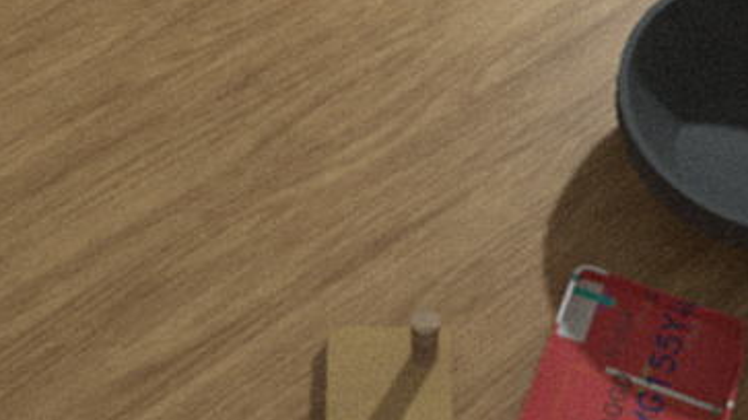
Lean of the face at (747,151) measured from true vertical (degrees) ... 90
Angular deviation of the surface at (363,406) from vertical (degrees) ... 90
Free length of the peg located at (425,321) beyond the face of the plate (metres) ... 0.04
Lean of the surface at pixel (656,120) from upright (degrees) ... 49
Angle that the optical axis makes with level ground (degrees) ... 60
